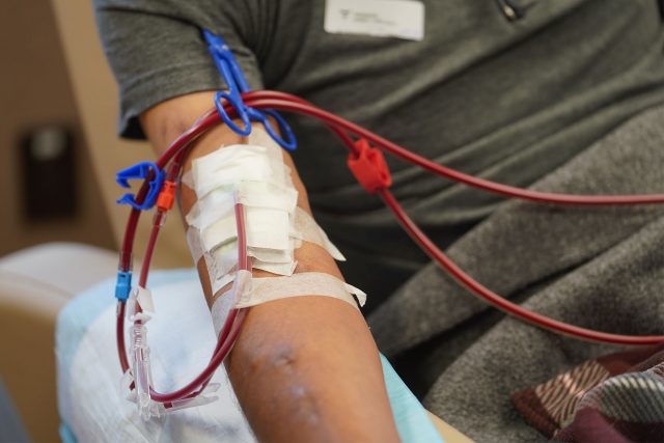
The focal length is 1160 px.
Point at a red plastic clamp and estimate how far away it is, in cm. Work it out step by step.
Pixel: (369, 167)
Edges: (356, 141), (381, 188)
Span in pixels = √((381 - 356)² + (188 - 141)²) = 53 px
Real span ≈ 5.0 cm
Depth = focal length · real span / span in pixels = 1160 · 5.0 / 53 = 109.4 cm
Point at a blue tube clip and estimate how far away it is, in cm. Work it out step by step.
Pixel: (141, 174)
Edges: (129, 204), (154, 163)
Span in pixels = √((154 - 129)² + (204 - 163)²) = 48 px
Real span ≈ 4.1 cm
Depth = focal length · real span / span in pixels = 1160 · 4.1 / 48 = 99.1 cm
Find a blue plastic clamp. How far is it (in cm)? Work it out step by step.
Pixel: (236, 97)
Edges: (203, 29), (286, 149)
Span in pixels = √((286 - 203)² + (149 - 29)²) = 146 px
Real span ≈ 13.2 cm
Depth = focal length · real span / span in pixels = 1160 · 13.2 / 146 = 104.9 cm
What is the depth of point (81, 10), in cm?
140.1
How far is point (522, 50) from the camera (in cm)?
123.4
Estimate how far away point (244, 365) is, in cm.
88.5
